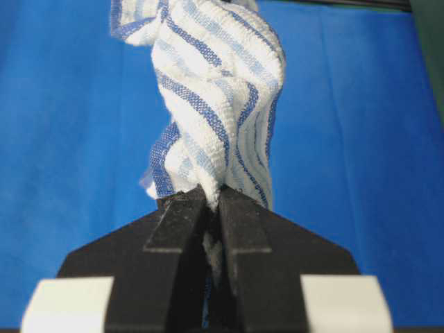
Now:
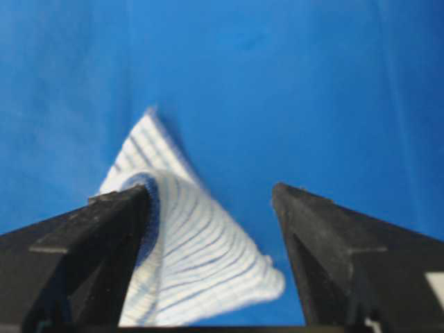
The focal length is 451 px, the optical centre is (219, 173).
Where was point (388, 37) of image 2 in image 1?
[341, 131]
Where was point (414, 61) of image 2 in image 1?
[363, 152]
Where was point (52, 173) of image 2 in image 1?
[31, 234]
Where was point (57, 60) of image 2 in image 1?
[48, 133]
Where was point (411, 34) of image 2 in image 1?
[360, 129]
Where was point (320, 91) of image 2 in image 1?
[281, 173]
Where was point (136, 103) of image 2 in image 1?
[116, 174]
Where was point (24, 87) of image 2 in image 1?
[14, 154]
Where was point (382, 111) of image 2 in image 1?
[335, 194]
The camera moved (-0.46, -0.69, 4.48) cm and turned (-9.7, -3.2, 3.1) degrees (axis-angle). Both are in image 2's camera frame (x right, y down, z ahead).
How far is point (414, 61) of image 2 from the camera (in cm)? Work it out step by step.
In image 1: (363, 152)
Lens distortion: small
Corrected for the turn = (363, 152) rotated by (9.7, 3.2, -3.1) degrees = (392, 64)
Disparity in x = 392 − 414 = -22 px
Pixels from centre = 392 − 219 = 173 px
Depth = (focal length × move right − pixels from centre × move ahead) / disparity = (451 × (-0.46) − 173 × 4.48) / (-22) = (-207.46 − 775.04) / (-22) = -982.5 / (-22) = 44.7 cm
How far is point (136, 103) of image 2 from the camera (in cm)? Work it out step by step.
In image 1: (116, 174)
Lens distortion: small
Corrected for the turn = (116, 174) rotated by (9.7, 3.2, -3.1) degrees = (139, 102)
Disparity in x = 139 − 136 = 3 px, too small to triangulate
Depth ≈ 43.9 cm
